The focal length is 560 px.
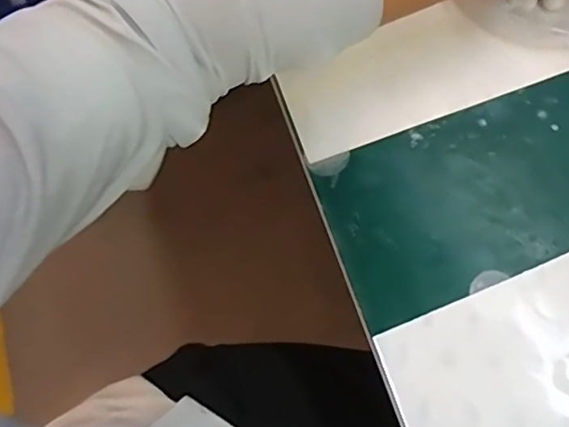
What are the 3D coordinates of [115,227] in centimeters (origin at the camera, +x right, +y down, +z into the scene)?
(-37.3, 2.6, 142.3)

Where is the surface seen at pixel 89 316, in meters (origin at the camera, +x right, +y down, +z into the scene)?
(-0.429, 0.231, 1.451)

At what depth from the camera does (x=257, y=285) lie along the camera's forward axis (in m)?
1.48

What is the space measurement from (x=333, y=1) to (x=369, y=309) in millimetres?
179

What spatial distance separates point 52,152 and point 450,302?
22.0 centimetres

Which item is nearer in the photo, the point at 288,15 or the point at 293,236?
the point at 288,15

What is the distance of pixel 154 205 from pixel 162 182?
62mm

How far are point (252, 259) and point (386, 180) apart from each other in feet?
3.71

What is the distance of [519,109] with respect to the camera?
0.36 meters

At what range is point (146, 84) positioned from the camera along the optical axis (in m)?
0.26

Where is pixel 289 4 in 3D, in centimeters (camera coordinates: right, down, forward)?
(0.4, -11.2, 29.7)

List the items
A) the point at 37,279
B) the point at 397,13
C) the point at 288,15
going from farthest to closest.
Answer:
1. the point at 37,279
2. the point at 397,13
3. the point at 288,15

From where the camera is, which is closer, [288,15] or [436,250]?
[288,15]

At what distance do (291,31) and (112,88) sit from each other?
0.10m

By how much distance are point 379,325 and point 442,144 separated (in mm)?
127

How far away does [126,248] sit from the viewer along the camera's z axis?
144.2 centimetres

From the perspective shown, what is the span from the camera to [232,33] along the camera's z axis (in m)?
0.29

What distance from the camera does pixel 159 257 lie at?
1.46 metres

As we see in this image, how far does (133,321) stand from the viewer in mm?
1472

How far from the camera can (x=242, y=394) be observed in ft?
1.65

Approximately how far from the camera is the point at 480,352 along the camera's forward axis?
1.033 feet

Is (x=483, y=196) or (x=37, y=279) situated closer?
(x=483, y=196)

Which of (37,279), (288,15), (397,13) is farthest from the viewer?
(37,279)
